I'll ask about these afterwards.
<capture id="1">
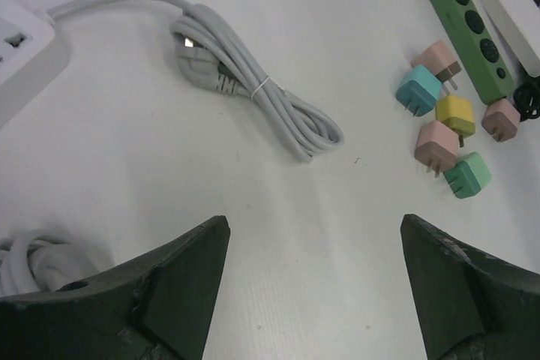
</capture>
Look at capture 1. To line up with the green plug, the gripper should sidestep right.
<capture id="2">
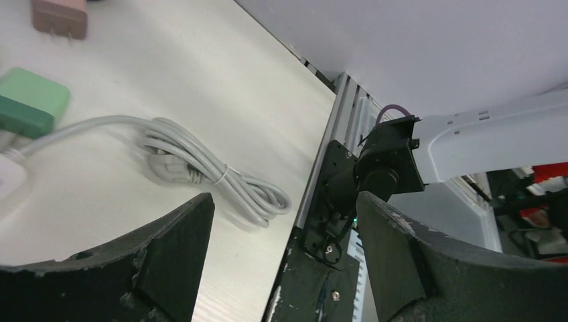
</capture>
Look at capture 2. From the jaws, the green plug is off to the left as seen in the photo.
